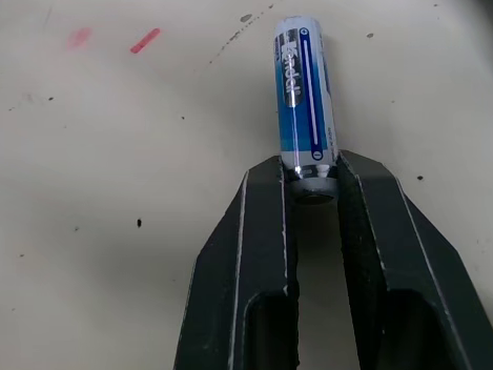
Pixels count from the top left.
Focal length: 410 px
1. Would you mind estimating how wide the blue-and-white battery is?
The physical width of the blue-and-white battery comes out to 0.5 in.
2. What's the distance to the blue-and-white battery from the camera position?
In camera coordinates, the blue-and-white battery has a depth of 3.7 in.
